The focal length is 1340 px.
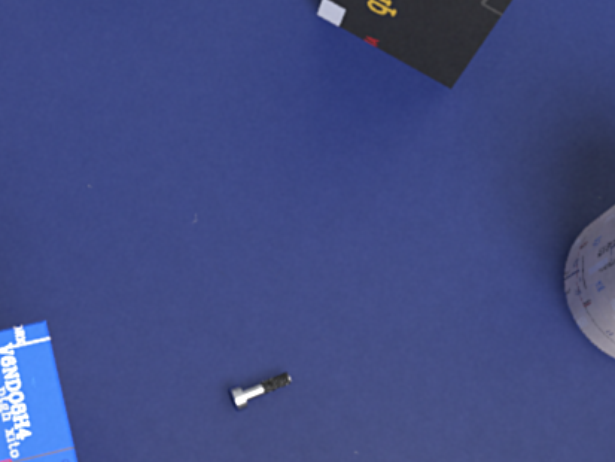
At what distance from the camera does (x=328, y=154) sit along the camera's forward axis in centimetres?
62.2

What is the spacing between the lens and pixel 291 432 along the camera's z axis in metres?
0.585

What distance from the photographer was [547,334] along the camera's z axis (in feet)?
2.015

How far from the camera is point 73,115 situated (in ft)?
1.997

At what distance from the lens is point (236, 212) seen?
23.93 inches
